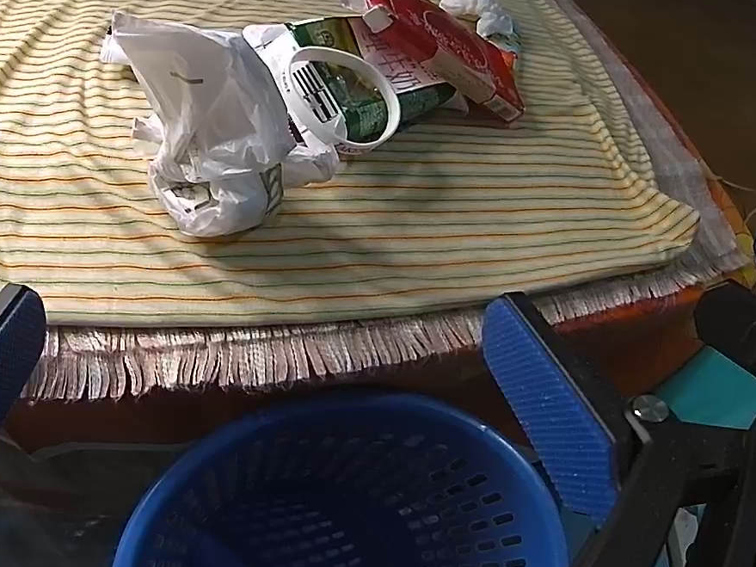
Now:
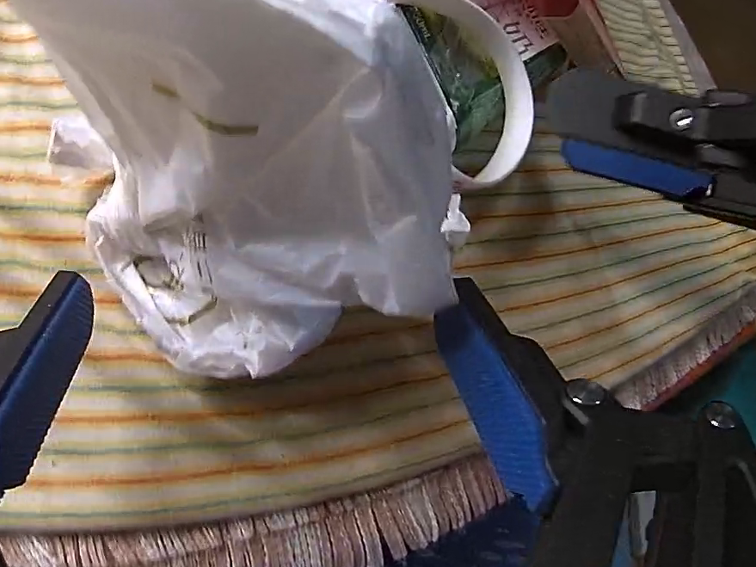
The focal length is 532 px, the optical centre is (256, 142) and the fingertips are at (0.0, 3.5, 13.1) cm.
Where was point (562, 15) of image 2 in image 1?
[429, 59]
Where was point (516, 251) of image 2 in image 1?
[414, 206]
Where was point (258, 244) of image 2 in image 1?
[216, 146]
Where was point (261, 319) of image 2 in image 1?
[222, 190]
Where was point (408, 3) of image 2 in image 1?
[316, 59]
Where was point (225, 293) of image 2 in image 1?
[207, 177]
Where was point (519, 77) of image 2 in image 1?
[391, 96]
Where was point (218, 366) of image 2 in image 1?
[203, 221]
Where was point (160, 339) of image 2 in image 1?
[178, 219]
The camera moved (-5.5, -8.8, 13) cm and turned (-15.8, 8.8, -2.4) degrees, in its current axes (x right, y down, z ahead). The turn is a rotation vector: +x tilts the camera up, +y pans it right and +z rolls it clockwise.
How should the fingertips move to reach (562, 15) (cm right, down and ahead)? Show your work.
In image 1: (429, 59)
Lens distortion: too large to triangulate
Depth ≈ 17.9 cm
Right of the camera ≈ 12.0 cm
Down from the camera ≈ -5.0 cm
From the fingertips = (right, down, depth) − fingertips = (12.0, -5.0, 17.9) − (0.0, 3.5, 13.1) = (12.0, -8.5, 4.8) cm
Would the fingertips close on that exact spot? no
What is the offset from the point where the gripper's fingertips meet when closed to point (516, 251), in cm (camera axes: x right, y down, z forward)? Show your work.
In image 1: (414, 206)
Lens distortion: large, but it mostly cancels out here
With the camera's turn undone = (414, 206) rotated by (15.8, -8.8, 2.4) degrees = (329, 63)
Disparity in y = 63 − 251 = -188 px
Pixels from centre = 63 − 142 = -79 px
Depth = (focal length × move down − pixels from centre × move ahead) ÷ disparity = (532 × (-8.8) − (-79) × 13) ÷ (-188) = (-4681.6 − (-1027)) ÷ (-188) = -3654.6 ÷ (-188) = 19.4 cm
Right of the camera ≈ 10.5 cm
Down from the camera ≈ 4.4 cm
From the fingertips = (right, down, depth) − fingertips = (10.5, 4.4, 19.4) − (0.0, 3.5, 13.1) = (10.5, 0.9, 6.3) cm
Would the fingertips close on that exact spot? no
